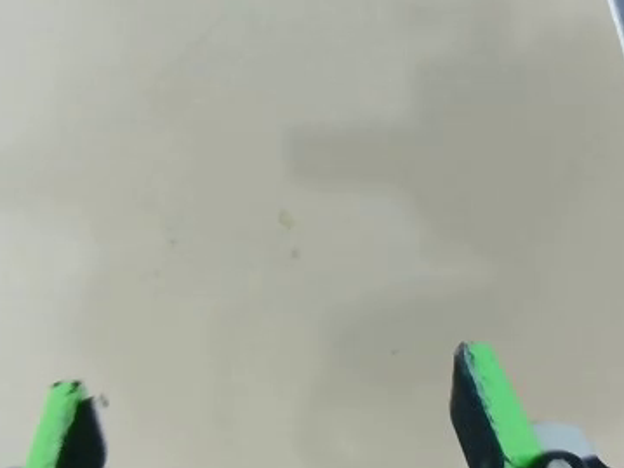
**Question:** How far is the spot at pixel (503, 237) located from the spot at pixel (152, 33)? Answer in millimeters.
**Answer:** ~272 mm

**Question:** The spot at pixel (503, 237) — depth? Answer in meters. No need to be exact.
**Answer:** Maybe 0.38 m.

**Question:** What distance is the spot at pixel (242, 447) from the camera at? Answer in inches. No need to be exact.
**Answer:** Roughly 19 in from the viewpoint.

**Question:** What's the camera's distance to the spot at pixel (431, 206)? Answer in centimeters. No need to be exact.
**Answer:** Approximately 39 cm.

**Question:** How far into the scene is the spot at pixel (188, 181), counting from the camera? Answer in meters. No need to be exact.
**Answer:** It's 0.43 m away.

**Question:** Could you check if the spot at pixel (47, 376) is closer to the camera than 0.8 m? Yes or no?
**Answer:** Yes.

